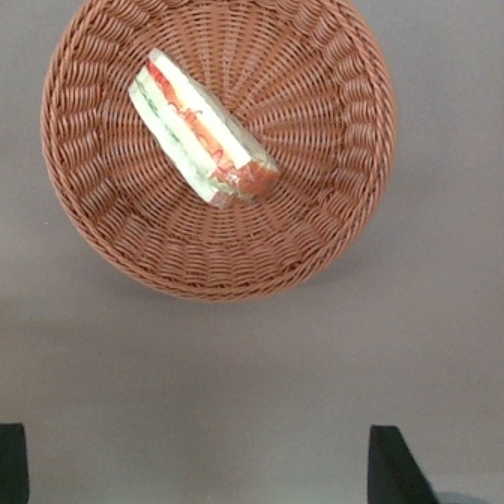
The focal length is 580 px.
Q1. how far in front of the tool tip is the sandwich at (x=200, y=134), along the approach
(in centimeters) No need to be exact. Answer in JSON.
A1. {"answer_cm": 29}

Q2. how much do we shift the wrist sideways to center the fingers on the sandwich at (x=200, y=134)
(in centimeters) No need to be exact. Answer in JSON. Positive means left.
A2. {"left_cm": 2}

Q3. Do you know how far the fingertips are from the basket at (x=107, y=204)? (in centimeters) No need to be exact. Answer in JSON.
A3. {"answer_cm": 39}

